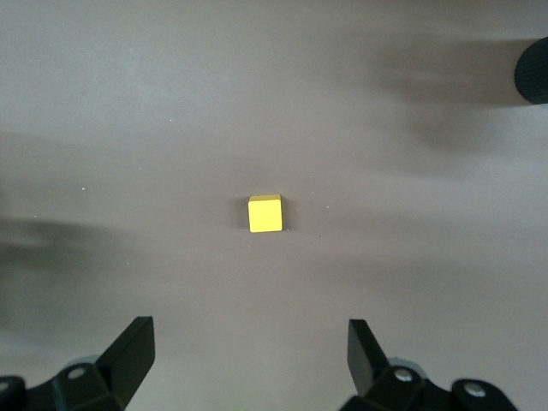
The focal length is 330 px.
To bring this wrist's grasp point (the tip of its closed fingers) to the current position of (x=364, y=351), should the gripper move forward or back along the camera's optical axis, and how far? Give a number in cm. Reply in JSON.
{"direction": "back", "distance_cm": 4.4}

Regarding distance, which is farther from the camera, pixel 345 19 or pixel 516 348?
pixel 516 348

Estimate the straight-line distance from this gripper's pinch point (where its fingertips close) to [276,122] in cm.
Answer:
41.3

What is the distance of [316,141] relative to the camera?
53.4 centimetres

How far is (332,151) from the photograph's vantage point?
21.11 inches

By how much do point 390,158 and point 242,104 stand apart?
253 mm

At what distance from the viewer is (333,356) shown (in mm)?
616

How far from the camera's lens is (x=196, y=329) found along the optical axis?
0.609 m

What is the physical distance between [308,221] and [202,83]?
0.919 ft

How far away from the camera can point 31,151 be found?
546 millimetres

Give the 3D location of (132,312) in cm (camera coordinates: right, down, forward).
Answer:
(-26.4, 19.5, 60.5)

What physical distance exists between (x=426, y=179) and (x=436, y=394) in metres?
0.493

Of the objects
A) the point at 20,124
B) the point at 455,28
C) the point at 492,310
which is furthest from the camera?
the point at 492,310

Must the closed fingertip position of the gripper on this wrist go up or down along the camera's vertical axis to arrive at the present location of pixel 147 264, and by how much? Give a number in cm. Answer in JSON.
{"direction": "down", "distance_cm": 4.2}

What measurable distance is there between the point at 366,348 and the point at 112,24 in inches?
22.81

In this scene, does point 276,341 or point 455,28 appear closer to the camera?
point 455,28

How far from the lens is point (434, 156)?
53.4cm

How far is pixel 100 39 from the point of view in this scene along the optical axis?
507mm

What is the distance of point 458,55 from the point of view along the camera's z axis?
50.2 cm

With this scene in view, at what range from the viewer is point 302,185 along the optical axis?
549 millimetres

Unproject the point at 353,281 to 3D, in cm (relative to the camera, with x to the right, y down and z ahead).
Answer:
(13.6, 13.1, 58.3)

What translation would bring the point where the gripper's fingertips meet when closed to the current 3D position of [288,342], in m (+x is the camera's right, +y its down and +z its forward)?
(0.033, 0.190, 0.447)

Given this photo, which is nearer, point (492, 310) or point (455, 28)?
point (455, 28)

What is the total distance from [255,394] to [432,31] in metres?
0.700

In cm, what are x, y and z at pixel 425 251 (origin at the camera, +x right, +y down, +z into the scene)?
(25.8, 7.7, 56.8)

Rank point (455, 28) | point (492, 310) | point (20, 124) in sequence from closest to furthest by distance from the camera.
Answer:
1. point (455, 28)
2. point (20, 124)
3. point (492, 310)

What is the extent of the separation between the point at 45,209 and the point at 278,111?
432mm
